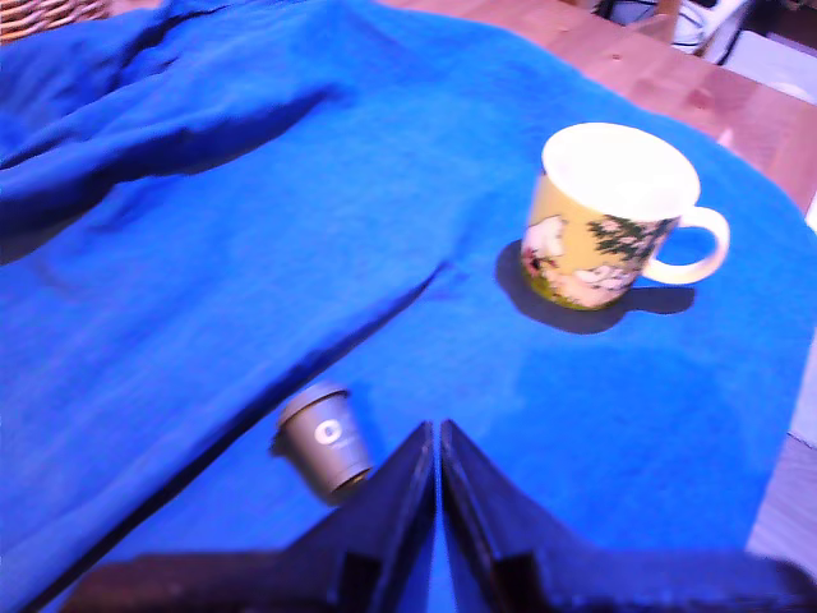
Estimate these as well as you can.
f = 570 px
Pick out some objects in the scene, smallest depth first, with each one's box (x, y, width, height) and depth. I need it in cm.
1. small brown paper cup: [278, 383, 93, 110], 24.7 cm
2. yellow mug: [521, 123, 209, 187], 33.0 cm
3. blue cloth: [0, 0, 817, 610], 37.5 cm

